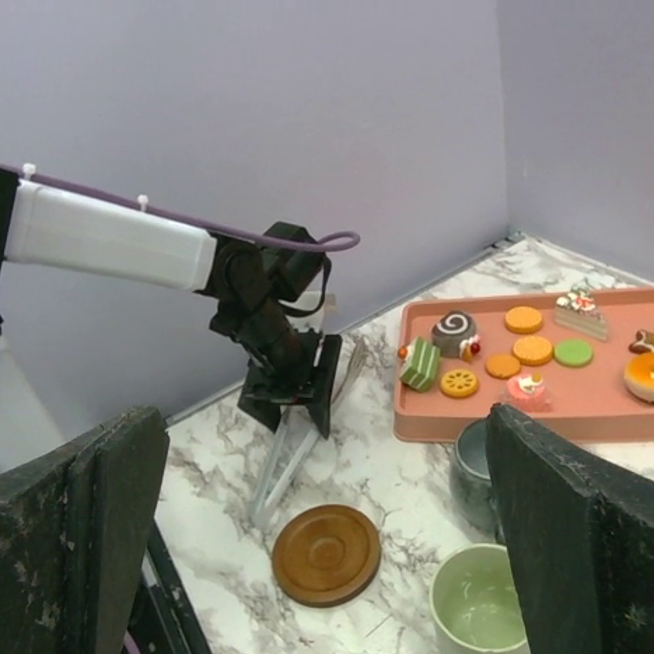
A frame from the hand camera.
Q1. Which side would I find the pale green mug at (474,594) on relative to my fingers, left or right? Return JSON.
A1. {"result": "right"}

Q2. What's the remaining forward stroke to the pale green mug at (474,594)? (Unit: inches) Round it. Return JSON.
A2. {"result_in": 3}

